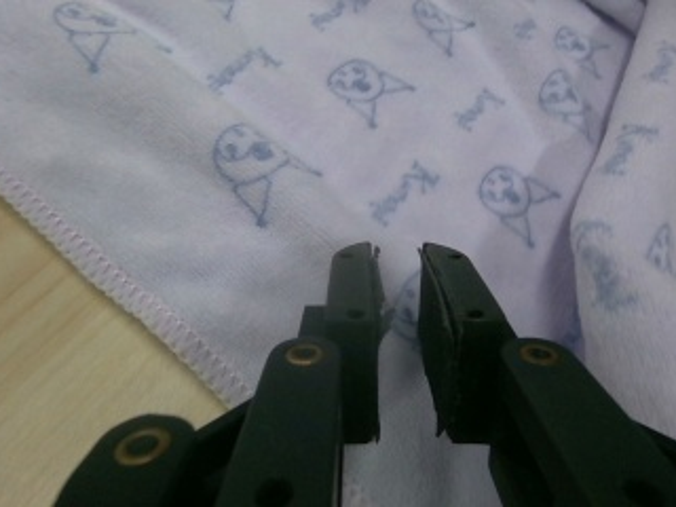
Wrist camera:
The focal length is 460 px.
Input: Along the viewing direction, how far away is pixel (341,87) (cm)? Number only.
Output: 16.4
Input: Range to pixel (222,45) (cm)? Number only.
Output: 16.1
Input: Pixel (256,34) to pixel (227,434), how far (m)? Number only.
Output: 0.147
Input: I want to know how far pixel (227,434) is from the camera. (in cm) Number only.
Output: 6.6
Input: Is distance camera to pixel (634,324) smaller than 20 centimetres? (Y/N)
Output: Y.
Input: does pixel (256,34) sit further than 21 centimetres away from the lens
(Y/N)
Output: N.
